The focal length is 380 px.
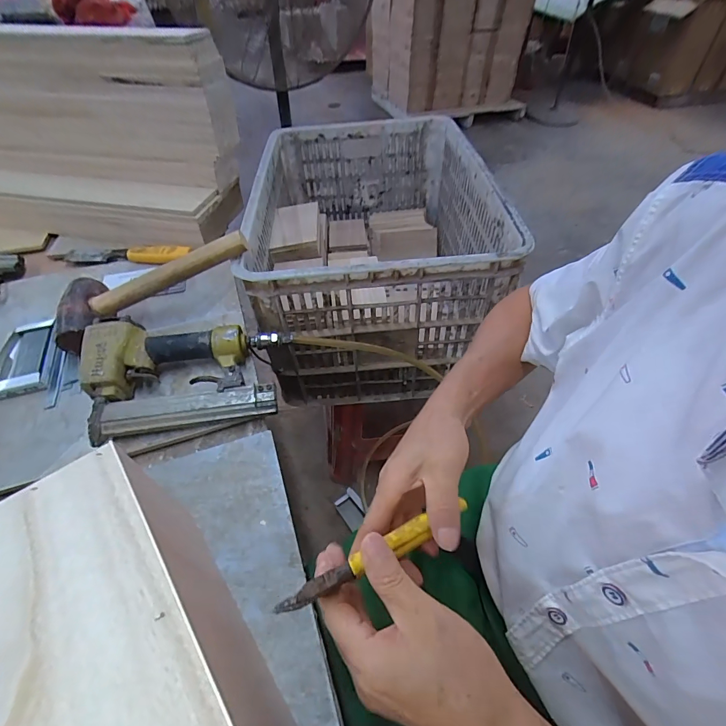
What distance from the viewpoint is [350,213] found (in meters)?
1.049

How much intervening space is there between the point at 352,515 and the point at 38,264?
888 millimetres

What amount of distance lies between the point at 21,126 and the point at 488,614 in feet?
3.408

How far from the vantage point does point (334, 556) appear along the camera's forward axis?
0.281 meters

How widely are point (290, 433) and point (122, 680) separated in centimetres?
100.8

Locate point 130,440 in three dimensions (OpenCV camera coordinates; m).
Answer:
(-0.278, 0.092, 0.453)

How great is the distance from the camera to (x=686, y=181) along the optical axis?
22.9cm

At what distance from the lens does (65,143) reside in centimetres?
69.5

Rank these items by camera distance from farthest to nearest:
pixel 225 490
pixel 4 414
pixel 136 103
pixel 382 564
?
pixel 136 103 > pixel 4 414 > pixel 225 490 > pixel 382 564

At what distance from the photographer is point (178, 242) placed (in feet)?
2.261

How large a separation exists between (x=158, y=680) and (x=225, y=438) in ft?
0.988

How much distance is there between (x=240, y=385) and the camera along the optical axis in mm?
484

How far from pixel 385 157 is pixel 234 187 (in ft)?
1.304

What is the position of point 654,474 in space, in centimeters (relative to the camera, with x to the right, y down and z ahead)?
(14.7, 5.6, 19.1)

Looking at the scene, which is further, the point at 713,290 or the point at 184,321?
the point at 184,321

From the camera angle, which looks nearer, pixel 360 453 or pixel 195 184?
pixel 195 184

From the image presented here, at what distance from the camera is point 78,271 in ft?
2.171

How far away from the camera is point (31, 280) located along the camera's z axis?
634 millimetres

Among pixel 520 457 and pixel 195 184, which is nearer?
pixel 520 457

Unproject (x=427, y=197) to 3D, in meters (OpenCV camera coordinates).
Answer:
(0.174, -0.447, 1.023)

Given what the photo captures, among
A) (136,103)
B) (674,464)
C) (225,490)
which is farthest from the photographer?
(136,103)

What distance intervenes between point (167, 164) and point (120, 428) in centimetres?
49.6

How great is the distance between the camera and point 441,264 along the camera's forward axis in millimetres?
507
